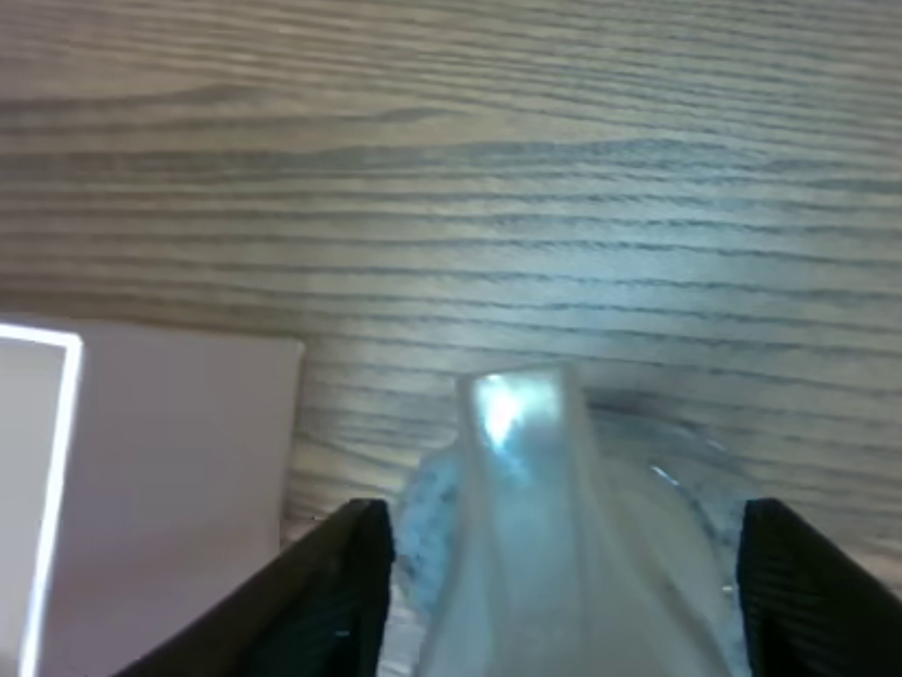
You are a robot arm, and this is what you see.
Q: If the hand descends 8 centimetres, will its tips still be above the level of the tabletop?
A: yes
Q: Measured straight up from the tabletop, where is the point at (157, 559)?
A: 7.1 centimetres
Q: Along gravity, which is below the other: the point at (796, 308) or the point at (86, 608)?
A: the point at (796, 308)
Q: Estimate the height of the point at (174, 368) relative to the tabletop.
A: 7.4 centimetres
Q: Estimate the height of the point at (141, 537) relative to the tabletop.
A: 7.8 centimetres
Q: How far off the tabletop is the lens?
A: 23.8 centimetres
